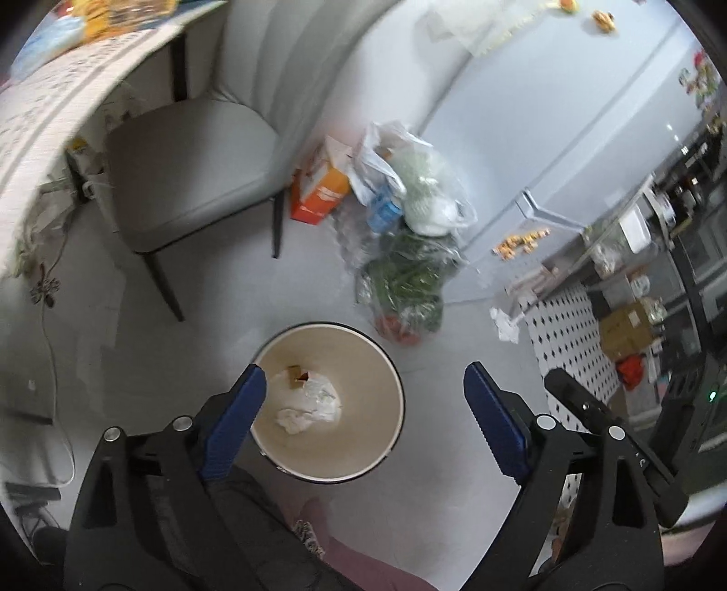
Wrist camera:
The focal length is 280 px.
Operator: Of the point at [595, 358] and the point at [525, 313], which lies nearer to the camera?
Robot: That would be the point at [525, 313].
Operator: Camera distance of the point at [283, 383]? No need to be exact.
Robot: It's 57 cm away.
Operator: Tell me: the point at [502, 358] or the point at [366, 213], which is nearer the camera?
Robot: The point at [366, 213], I think.
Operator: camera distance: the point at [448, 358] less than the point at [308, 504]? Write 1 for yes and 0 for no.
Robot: 0
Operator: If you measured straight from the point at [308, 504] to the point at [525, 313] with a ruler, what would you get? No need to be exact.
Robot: Best guess: 119 cm.
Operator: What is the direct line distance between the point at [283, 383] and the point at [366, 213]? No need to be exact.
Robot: The distance is about 54 cm.
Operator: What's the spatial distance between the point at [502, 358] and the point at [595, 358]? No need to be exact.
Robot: Just about 121 cm.
